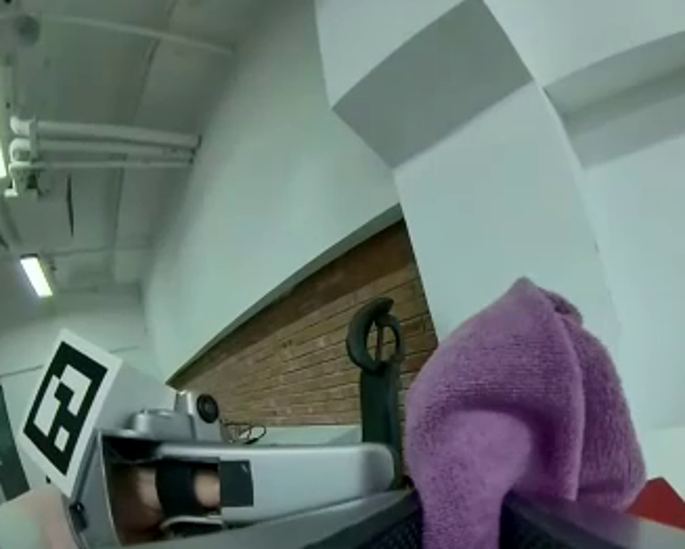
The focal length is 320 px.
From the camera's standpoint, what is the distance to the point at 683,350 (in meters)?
0.375

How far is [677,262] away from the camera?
1.307ft

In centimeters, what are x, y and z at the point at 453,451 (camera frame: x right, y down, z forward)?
(2.8, 4.9, 7.6)

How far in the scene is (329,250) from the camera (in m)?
1.127

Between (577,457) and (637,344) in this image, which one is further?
(637,344)

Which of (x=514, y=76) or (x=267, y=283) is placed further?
(x=267, y=283)

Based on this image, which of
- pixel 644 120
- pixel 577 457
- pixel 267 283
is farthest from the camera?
pixel 267 283

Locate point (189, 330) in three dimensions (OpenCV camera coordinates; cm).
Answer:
(-123.5, 40.2, 262.2)

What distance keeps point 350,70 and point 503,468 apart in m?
0.801

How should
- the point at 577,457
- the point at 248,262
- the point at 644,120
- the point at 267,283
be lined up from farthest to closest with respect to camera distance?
the point at 248,262 → the point at 267,283 → the point at 644,120 → the point at 577,457

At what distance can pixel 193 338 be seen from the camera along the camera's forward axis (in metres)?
2.553

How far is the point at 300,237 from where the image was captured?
1235 mm

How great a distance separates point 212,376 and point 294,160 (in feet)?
6.969

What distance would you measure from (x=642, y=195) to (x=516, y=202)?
11.45 inches

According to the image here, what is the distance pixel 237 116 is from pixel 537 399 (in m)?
1.964

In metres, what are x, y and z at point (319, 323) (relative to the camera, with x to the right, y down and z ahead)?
(-0.101, 0.207, 1.398)

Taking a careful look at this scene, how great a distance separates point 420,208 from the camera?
73.0cm

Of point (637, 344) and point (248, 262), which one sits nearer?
point (637, 344)

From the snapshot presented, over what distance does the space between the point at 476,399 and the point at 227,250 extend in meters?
1.862

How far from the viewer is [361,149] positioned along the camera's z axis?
97.3cm

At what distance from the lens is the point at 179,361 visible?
3152 mm

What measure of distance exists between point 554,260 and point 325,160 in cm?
83.9

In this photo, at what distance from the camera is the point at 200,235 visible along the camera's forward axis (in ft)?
7.195
